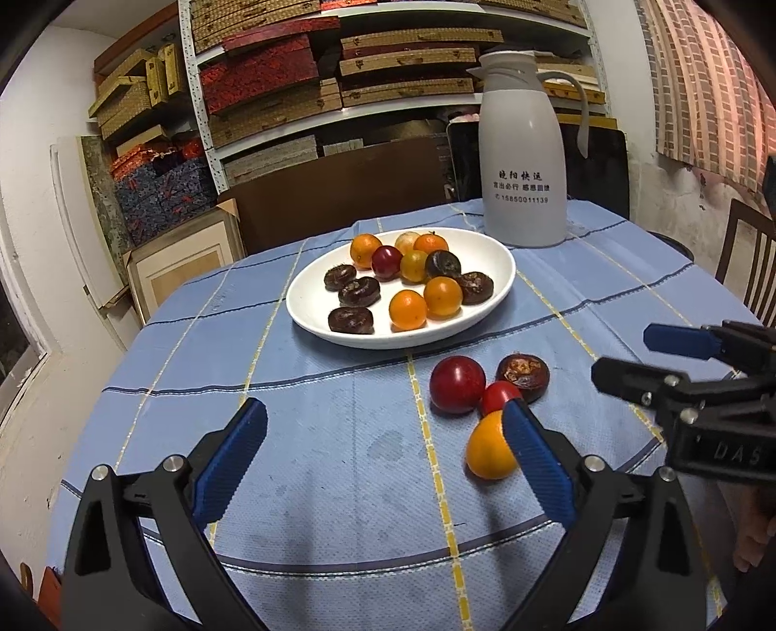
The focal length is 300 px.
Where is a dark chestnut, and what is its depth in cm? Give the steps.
Pixel: (362, 292)
Edges: (339, 291), (379, 291)
Size in pixels = 379 − 339 = 40 px
Real size ≈ 4.4 cm
Depth = focal length × real size / size in pixels = 300 × 4.4 / 40 = 33.0 cm
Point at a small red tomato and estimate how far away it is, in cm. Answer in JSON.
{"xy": [497, 393], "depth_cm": 17.6}
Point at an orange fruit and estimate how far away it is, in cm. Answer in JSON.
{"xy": [489, 454], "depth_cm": 14.0}
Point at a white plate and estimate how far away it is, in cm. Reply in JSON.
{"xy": [308, 301], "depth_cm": 34.1}
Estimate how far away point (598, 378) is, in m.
0.114
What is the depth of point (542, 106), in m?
0.288
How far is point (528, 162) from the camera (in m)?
0.326
